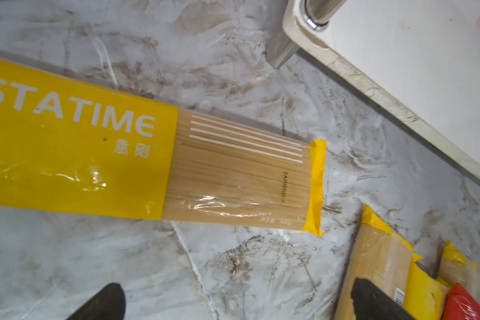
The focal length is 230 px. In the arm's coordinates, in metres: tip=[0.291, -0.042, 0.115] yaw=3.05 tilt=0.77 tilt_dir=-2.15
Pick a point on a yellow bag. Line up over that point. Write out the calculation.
Yellow bag: pixel (28, 138)
Where the gripper would land: (183, 256)
Error right in the picture ≈ -0.101 m
Error up in the picture ≈ 0.075 m
Picture right, in the arm's axes = (cos(yaw), sin(yaw)) = (cos(3.05), sin(3.05)) = (-0.996, 0.091)
Picture up, in the arm's axes = (-sin(yaw), cos(yaw)) = (-0.091, -0.996)
Move = error right × picture right + error up × picture up = -0.101 × (-0.996, 0.091) + 0.075 × (-0.091, -0.996) = (0.094, -0.084) m
Target = tip + move = (0.291, -0.042) + (0.094, -0.084) = (0.385, -0.126) m
Distance to move = √(0.094² + (-0.084)²) = 0.126 m
Lined up already (within 0.02 m)? 0.126 ≥ 0.02, so no
